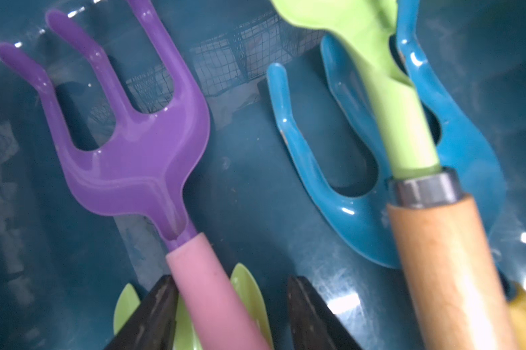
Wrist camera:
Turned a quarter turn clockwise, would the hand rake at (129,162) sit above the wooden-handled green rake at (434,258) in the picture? yes
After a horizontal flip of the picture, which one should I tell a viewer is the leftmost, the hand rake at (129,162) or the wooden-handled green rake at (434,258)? the wooden-handled green rake
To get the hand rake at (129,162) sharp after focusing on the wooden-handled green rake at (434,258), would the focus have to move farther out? yes
